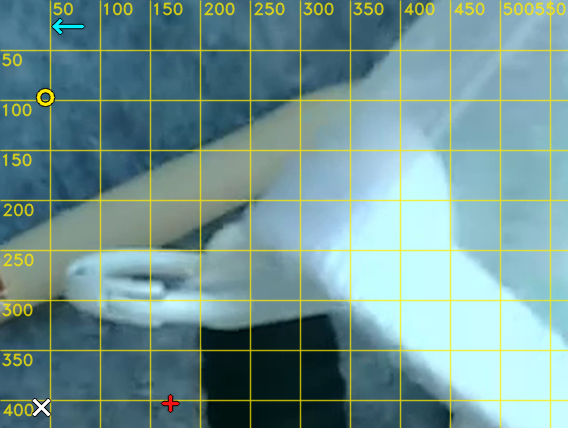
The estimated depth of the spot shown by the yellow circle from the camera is 13.8 centimetres.
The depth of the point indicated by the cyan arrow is 13.7 centimetres.
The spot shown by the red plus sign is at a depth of 14.1 centimetres.
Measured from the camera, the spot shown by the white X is 14.2 centimetres away.
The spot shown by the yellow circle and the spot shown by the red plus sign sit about 5.2 centimetres from each other.
